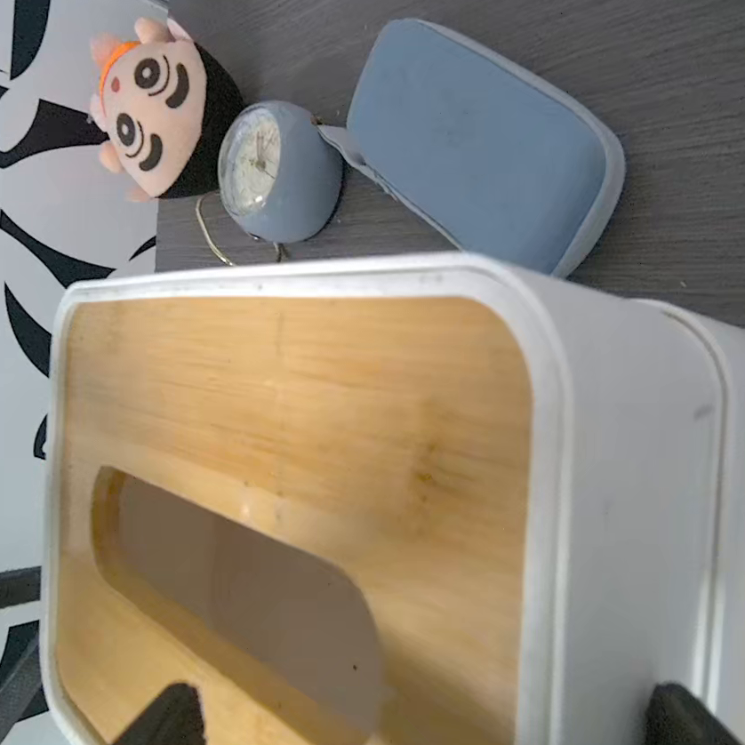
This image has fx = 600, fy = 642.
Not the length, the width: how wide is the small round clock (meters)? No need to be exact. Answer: Around 0.09m across.
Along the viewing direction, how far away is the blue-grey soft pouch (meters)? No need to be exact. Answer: It's about 0.30m away.
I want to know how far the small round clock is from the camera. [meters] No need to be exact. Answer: Its depth is about 0.39m.
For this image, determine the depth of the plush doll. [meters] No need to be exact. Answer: I'd estimate 0.44m.
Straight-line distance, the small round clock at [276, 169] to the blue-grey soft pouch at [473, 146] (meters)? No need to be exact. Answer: The distance is about 0.15m.
